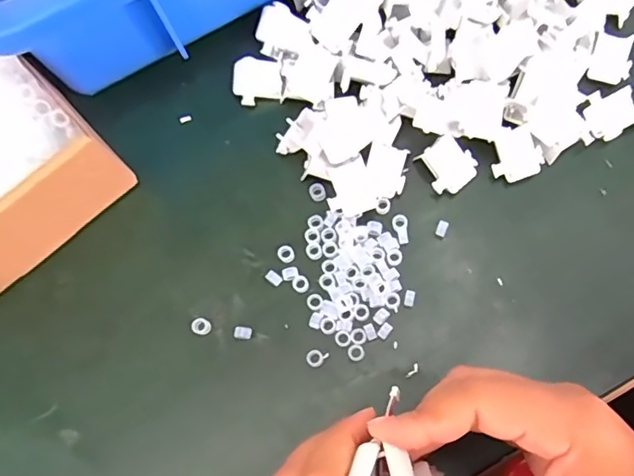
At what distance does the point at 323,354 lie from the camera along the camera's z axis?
0.29 m

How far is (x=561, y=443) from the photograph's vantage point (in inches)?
6.98

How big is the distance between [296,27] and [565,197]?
190 mm

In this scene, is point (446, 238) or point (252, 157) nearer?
point (446, 238)

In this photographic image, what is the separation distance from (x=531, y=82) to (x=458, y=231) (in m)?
0.10

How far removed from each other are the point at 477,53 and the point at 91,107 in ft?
0.77

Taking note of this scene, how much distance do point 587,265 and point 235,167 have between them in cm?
21.6

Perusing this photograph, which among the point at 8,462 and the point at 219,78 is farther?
the point at 219,78

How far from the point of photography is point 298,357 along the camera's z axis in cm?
29.5

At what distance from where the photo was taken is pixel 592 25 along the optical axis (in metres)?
0.32

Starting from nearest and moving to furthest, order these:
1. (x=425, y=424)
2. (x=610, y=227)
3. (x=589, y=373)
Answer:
1. (x=425, y=424)
2. (x=589, y=373)
3. (x=610, y=227)

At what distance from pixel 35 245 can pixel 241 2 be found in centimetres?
18.6

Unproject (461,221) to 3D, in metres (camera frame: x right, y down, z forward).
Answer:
(0.085, -0.009, 0.307)

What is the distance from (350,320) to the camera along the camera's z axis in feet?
0.97

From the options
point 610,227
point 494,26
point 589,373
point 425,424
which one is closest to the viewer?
point 425,424

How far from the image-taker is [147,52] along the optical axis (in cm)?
34.3

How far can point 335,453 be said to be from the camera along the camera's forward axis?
203 mm

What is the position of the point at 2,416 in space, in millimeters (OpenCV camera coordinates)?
(-171, 100, 311)

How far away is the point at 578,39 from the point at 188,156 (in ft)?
0.80

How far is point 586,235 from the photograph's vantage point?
29.6 centimetres

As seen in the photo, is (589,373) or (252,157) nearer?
(589,373)

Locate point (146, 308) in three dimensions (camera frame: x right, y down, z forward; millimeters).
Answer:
(-95, 42, 320)

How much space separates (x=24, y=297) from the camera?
333 millimetres
